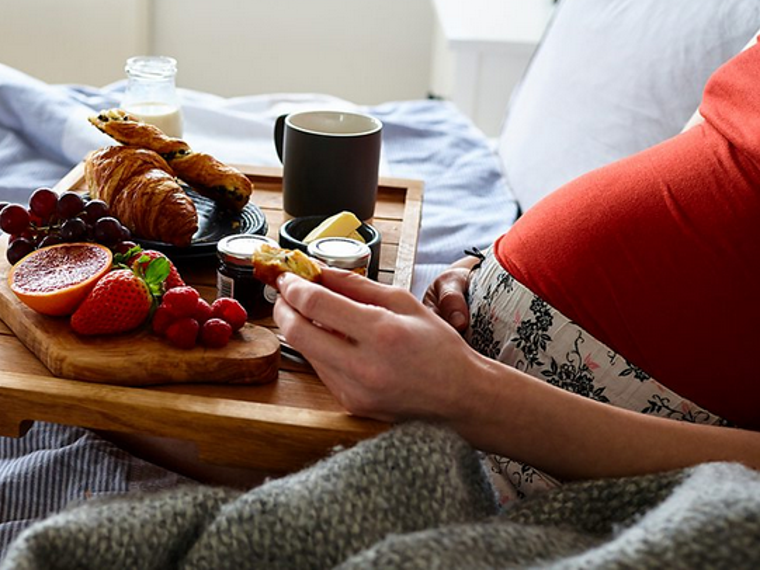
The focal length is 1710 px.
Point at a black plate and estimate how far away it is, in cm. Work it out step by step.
Location: (211, 229)
Endpoints: (142, 247), (261, 212)
Size in the image = √((261 - 142)² + (247 - 212)²) = 124 px
Physical size ≈ 11.9 cm
Depth = focal length · physical size / size in the image = 1710 · 11.9 / 124 = 164.1 cm
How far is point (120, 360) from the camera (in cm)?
135.4
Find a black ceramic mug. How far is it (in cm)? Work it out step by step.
Location: (328, 162)
Endpoints: (302, 113), (361, 219)
Size in the image = √((361 - 302)² + (219 - 113)²) = 121 px
Physical size ≈ 11.9 cm
Depth = focal length · physical size / size in the image = 1710 · 11.9 / 121 = 168.2 cm
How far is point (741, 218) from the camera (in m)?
1.403
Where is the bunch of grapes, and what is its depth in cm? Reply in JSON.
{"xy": [59, 223], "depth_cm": 152.4}
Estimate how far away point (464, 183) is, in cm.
215.1
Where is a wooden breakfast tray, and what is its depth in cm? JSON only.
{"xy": [205, 416], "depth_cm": 132.4}
